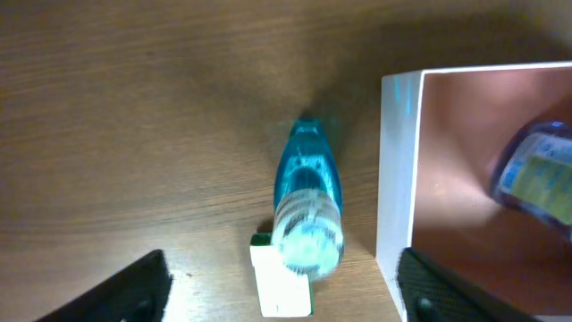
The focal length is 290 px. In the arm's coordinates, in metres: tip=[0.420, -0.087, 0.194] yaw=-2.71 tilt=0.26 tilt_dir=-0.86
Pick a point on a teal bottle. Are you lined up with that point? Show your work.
Teal bottle: pixel (308, 204)
Where the gripper would land: (291, 225)
Offset right in the image ≈ 0.007 m
Offset up in the image ≈ 0.007 m
Image right, in the arm's axes = (cos(yaw), sin(yaw)) = (cos(-2.71), sin(-2.71)) = (-0.908, -0.418)
Image up, in the arm's axes = (-sin(yaw), cos(yaw)) = (0.418, -0.908)
Move = offset right × image right + offset up × image up = 0.007 × (-0.908, -0.418) + 0.007 × (0.418, -0.908) = (-0.003, -0.009) m
Goal = tip + move = (0.420, -0.087) + (-0.003, -0.009) = (0.417, -0.096) m
Distance to move = √((-0.003)² + (-0.009)²) = 0.009 m
Lined up (within 0.02 m)? 0.009 < 0.02, so yes
